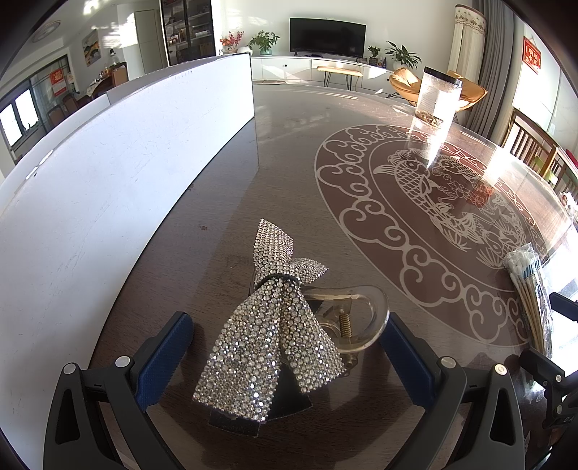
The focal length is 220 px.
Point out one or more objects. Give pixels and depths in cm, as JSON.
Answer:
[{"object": "rhinestone bow hair clip", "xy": [275, 329], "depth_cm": 7.1}, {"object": "long white panel", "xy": [108, 181], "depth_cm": 9.6}]

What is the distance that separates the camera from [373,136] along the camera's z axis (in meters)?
0.24

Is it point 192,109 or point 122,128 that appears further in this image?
point 192,109

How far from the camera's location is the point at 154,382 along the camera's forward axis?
64mm

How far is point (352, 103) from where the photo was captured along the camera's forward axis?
33.3 centimetres

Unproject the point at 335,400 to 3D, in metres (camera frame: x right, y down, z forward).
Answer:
(0.026, 0.074, 0.090)

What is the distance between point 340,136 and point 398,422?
28.2cm

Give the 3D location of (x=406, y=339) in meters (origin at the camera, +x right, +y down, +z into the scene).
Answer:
(0.053, 0.038, 0.080)

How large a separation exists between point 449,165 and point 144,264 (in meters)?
0.36

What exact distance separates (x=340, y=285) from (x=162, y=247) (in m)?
0.12

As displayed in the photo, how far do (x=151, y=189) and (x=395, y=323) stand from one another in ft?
0.57

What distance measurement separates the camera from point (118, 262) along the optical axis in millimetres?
118

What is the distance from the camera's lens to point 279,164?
20.1cm

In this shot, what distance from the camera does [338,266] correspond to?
0.14m

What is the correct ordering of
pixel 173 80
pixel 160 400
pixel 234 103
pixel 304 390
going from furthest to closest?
pixel 234 103, pixel 173 80, pixel 160 400, pixel 304 390

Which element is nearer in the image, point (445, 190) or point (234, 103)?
point (445, 190)

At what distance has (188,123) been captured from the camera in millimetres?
153

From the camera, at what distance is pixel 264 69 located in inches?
80.55
